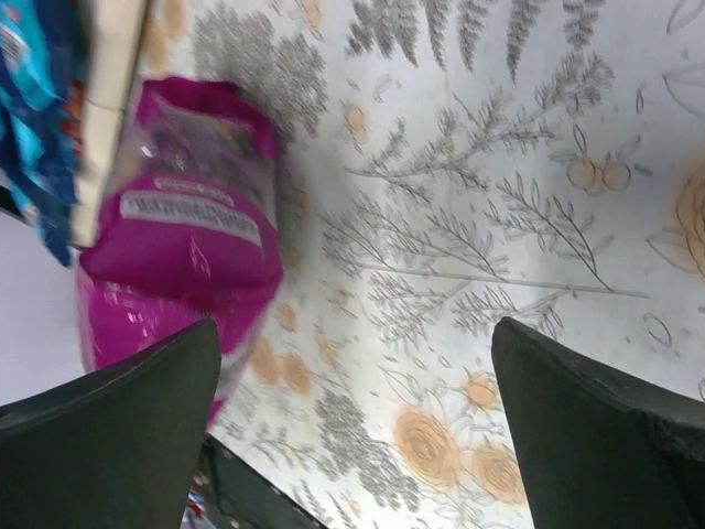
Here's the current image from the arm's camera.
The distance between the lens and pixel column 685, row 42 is five inches.
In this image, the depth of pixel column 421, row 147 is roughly eight inches.
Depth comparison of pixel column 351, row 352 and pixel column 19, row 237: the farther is pixel column 19, row 237.
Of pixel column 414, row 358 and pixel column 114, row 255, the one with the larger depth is pixel column 414, row 358.
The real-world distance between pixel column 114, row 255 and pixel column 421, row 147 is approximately five inches.
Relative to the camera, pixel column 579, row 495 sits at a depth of four inches.
